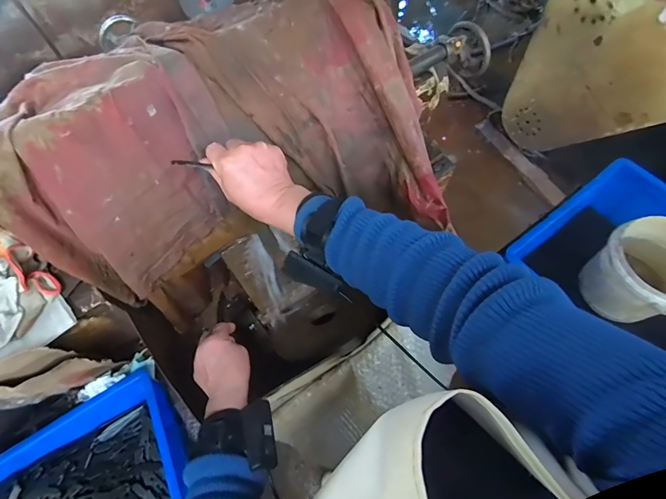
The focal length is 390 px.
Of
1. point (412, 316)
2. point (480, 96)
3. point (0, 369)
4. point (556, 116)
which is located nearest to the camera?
point (412, 316)

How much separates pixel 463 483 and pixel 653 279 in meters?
0.764

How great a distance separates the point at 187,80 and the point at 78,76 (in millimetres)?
168

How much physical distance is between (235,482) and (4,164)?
42.3cm

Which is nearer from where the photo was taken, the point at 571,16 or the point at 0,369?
the point at 0,369

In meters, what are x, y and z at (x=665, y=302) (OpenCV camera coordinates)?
(0.539, 0.086, 0.665)

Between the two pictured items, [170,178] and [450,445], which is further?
[170,178]

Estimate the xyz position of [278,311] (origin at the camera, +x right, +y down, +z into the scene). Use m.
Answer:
(-0.100, 0.112, 0.709)

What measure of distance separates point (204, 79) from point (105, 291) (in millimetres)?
336

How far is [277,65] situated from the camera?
522 millimetres

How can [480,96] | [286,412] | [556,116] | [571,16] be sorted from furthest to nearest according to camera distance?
[480,96] > [556,116] > [571,16] > [286,412]

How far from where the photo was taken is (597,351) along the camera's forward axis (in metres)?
0.275

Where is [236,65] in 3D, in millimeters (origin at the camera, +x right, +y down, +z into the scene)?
(-125, -236, 499)

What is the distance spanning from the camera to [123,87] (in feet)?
1.502

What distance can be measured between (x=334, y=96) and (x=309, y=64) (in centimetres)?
5.7

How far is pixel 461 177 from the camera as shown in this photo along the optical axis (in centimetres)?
166.4

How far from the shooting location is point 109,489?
2.095ft

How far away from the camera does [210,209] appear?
1.743ft

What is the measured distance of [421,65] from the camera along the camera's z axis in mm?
673

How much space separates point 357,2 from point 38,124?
423mm

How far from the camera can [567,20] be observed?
118.5cm

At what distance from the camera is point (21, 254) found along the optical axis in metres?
0.521
